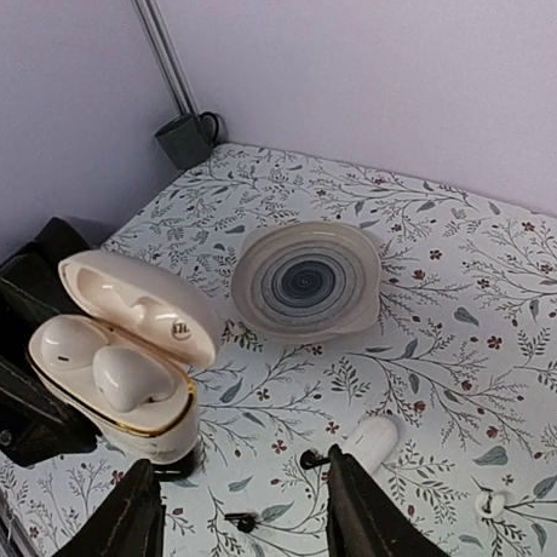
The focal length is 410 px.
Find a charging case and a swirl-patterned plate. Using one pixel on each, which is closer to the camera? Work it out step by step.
Charging case: pixel (151, 314), depth: about 10.0 cm
Swirl-patterned plate: pixel (304, 285), depth: about 49.3 cm
Comparison: 10.0 < 49.3
Closer to the camera: charging case
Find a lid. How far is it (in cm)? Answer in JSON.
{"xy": [124, 291], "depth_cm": 10.2}
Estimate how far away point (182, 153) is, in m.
0.784
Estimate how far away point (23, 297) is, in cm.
14.0
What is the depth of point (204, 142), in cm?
79.1
